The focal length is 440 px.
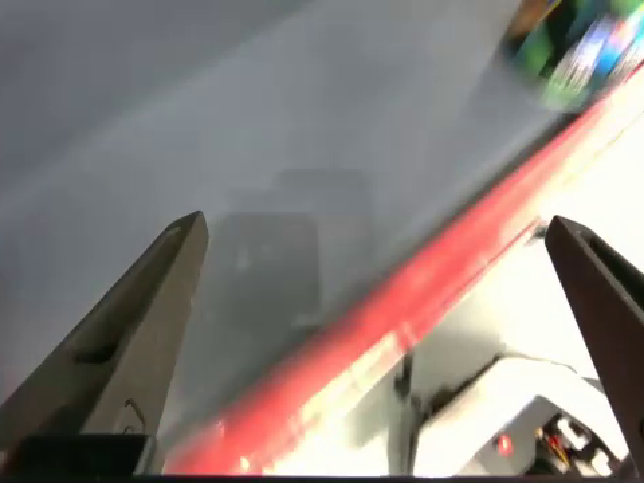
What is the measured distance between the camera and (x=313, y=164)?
21.6 cm

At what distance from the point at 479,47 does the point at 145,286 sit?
0.225 m

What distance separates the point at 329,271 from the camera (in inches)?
7.66

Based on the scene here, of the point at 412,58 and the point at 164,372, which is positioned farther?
the point at 412,58

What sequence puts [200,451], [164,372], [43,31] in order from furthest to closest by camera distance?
[43,31] > [200,451] > [164,372]

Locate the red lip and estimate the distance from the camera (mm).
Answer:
(455,255), 208 mm

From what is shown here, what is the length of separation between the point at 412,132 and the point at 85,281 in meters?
0.168

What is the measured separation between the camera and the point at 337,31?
249mm

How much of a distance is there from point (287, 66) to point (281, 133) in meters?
0.044

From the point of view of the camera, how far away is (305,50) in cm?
24.4

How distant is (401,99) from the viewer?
23.0cm

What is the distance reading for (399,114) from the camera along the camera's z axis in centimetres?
22.6

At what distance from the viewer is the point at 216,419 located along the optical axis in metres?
0.173

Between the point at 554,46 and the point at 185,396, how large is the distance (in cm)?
22.8

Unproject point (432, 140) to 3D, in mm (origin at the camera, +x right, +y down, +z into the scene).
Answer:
(56, -51, 220)

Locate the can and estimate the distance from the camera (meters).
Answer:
(589, 47), 0.193 meters

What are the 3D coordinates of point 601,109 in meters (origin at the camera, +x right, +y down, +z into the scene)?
(0.153, -0.072, 0.230)

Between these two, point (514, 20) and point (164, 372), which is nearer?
point (164, 372)

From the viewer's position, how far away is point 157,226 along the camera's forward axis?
8.10 inches
